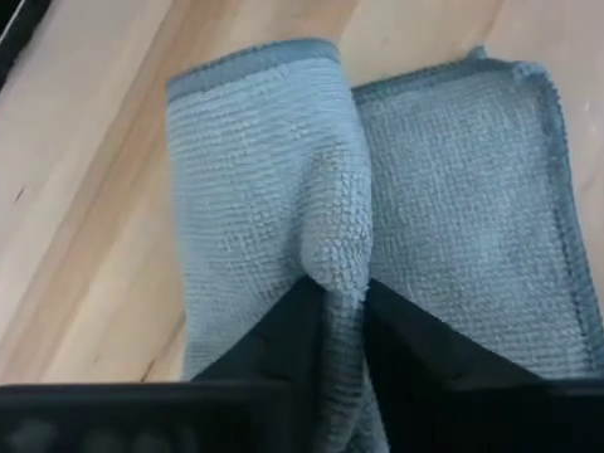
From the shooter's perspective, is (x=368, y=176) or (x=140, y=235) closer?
(x=368, y=176)

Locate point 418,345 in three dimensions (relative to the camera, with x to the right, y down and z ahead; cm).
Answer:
(2.0, 2.1, 7.0)

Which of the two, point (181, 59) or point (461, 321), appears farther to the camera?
point (181, 59)

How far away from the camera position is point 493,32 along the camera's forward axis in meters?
0.128

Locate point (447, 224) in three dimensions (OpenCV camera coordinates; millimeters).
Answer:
(40, -1, 112)

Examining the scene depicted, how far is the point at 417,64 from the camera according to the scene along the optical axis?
13.3 centimetres

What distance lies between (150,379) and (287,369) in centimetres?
9.3

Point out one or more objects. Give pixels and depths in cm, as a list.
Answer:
- grey towel (437, 215): 11.3 cm

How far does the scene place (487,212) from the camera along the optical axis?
0.110 m

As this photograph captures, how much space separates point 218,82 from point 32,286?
11.3 centimetres

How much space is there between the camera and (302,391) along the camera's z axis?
69 mm

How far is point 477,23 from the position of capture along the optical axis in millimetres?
130

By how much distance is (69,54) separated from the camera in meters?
0.178

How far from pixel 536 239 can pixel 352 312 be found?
0.056 metres

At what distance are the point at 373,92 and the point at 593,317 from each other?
0.285 ft

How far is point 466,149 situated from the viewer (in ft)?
0.377

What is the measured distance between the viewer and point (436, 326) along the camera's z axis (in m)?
0.076

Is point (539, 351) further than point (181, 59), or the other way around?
point (181, 59)
